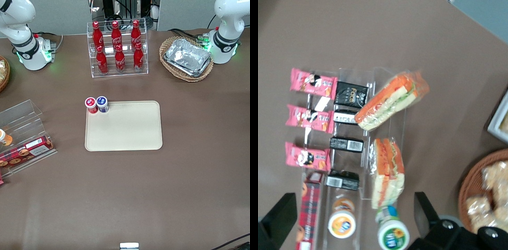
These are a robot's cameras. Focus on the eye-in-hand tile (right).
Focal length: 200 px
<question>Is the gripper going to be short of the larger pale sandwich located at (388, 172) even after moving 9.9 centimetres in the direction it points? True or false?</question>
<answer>True.</answer>
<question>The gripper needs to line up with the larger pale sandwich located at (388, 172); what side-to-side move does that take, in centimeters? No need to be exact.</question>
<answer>Right by 4 centimetres.</answer>
